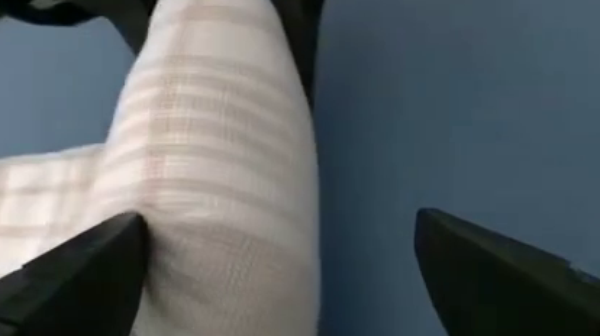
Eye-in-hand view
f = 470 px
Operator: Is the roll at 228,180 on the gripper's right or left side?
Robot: To center on the roll at 228,180, the arm must translate left.
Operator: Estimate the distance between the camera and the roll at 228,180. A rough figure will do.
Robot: Looking through the camera, the roll at 228,180 is about 112 millimetres away.
